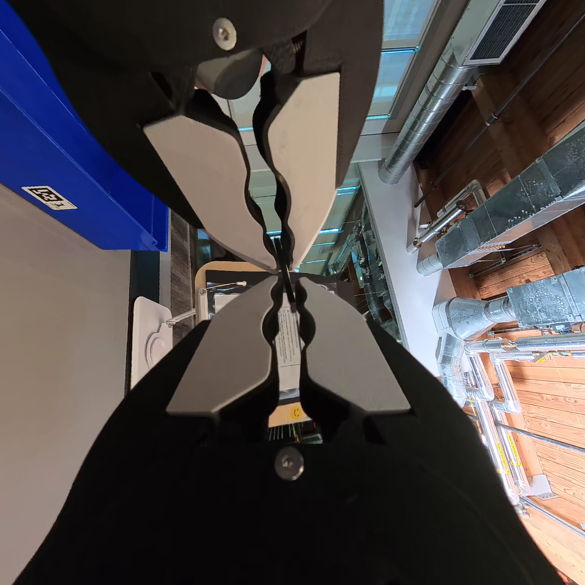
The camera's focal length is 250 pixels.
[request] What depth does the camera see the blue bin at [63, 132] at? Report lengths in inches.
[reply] Approx. 14.2 inches.
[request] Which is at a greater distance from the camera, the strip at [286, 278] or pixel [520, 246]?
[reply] Pixel [520, 246].
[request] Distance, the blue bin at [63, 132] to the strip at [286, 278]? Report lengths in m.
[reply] Approx. 0.461 meters.
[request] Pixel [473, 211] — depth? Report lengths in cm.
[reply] Approx. 207.6 centimeters.
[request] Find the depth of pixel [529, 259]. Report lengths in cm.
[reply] Approx. 236.3 centimeters.
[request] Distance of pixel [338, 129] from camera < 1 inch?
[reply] No.
